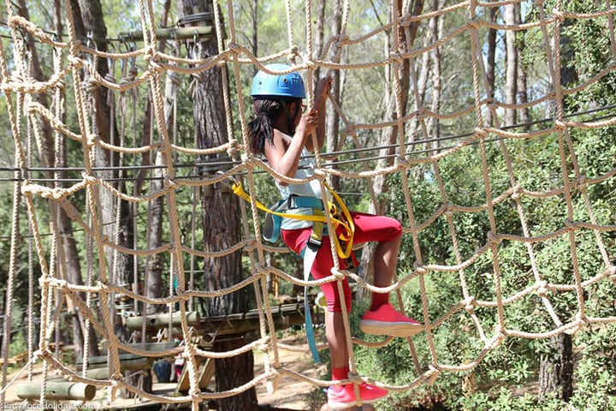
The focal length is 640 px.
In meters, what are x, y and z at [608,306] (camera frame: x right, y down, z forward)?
(1.77, 0.59, 3.74)

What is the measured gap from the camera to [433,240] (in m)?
4.70

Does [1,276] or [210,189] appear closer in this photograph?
[210,189]

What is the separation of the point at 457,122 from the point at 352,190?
6499mm

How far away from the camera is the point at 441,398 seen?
5.34 metres

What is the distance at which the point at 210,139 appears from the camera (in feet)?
14.4

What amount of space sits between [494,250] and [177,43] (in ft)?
8.47

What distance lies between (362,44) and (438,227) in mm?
13954

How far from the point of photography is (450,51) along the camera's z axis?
16156 mm

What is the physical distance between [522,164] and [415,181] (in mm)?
935

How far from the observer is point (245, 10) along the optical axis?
14.1 metres

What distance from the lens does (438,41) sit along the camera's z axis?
2234mm

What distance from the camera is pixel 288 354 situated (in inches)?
428

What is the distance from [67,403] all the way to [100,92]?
314 centimetres

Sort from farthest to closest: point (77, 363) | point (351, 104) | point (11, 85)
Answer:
point (351, 104) → point (77, 363) → point (11, 85)

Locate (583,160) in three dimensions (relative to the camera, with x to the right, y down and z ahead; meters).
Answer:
(1.67, -0.27, 3.87)

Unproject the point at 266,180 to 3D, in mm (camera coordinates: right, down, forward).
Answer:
(-640, -389, 9820)

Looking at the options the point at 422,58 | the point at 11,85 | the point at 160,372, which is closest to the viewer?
the point at 11,85

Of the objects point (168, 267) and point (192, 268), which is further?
point (168, 267)

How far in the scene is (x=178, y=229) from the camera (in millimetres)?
2150

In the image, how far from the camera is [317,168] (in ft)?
6.93

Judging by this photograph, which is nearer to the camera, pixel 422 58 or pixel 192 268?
pixel 192 268

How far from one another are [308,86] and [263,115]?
0.21 metres
